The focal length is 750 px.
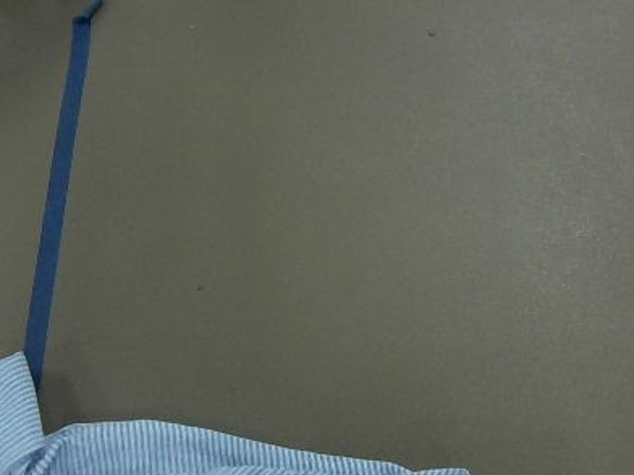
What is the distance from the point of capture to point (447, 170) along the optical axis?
0.354 m

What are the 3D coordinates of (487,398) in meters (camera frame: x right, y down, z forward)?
(0.071, 0.067, 0.305)

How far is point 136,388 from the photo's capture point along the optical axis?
0.328 m

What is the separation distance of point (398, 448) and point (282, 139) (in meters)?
0.160

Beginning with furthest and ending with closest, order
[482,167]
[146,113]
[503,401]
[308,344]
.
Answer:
[146,113] > [482,167] > [308,344] > [503,401]

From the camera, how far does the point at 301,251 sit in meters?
0.345

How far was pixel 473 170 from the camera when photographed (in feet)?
1.156

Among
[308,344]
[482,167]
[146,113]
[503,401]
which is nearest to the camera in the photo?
[503,401]

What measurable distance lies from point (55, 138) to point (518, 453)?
0.270 metres

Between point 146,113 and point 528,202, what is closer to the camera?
point 528,202

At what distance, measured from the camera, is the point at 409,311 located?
12.83 inches

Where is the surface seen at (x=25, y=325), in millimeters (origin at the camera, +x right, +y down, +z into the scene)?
(-133, 41, 347)

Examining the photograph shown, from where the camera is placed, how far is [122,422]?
31.6cm

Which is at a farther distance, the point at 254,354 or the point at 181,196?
the point at 181,196

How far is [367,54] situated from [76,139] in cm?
15.3

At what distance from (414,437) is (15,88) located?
274 mm

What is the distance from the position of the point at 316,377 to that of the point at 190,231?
94mm

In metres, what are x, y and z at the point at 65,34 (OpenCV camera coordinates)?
(-0.134, -0.108, 0.417)

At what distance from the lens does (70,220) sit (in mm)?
368

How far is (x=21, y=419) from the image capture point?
316 millimetres

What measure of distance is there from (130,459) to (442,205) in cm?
17.7

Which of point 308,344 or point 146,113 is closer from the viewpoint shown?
point 308,344

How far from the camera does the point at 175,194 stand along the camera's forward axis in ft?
1.202
